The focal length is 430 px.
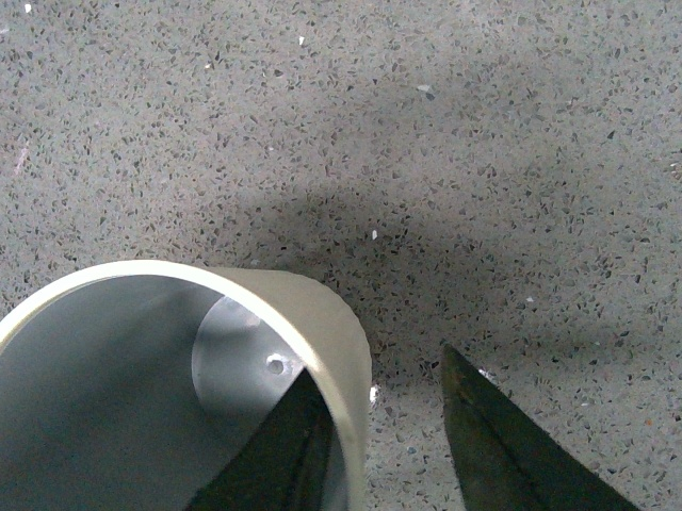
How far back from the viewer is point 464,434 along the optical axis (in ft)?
0.274

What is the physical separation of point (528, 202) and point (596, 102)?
0.045 meters

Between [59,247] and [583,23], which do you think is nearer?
[583,23]

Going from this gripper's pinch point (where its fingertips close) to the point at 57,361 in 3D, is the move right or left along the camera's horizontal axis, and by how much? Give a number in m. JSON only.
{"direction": "left", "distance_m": 0.072}

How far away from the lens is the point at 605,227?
0.154m

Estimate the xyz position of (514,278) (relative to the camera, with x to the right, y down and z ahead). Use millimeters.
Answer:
(64, 7, 158)

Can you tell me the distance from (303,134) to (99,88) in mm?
93

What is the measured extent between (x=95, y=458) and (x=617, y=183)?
0.189 meters

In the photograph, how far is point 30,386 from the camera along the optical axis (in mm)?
90

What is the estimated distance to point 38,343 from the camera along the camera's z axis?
86 millimetres

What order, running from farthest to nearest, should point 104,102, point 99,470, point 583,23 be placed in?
point 104,102, point 583,23, point 99,470

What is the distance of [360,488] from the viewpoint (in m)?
0.070

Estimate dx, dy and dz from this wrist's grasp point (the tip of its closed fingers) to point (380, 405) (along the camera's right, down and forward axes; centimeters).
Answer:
(0.7, 3.3, 6.2)

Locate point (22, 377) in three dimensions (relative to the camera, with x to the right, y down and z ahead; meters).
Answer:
(-0.066, 0.024, 0.087)

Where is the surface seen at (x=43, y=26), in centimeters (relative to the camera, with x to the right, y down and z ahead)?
(-13.2, -10.4, 18.7)

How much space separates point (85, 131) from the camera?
0.182 metres

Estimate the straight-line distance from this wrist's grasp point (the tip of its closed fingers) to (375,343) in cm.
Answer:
6.4

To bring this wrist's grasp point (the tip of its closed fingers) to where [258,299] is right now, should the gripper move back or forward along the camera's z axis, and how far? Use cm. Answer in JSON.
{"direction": "back", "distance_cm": 2.4}

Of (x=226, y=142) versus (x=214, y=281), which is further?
(x=226, y=142)

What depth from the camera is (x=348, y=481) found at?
71mm

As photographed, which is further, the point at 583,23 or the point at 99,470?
the point at 583,23

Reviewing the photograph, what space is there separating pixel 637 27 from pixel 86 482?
0.750ft

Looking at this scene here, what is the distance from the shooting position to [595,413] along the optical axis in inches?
6.04

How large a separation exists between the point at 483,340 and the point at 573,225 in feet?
0.177

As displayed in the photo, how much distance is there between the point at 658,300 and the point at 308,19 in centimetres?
17.1

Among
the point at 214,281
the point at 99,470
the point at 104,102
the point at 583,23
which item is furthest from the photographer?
the point at 104,102

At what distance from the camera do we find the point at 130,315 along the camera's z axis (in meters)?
0.115
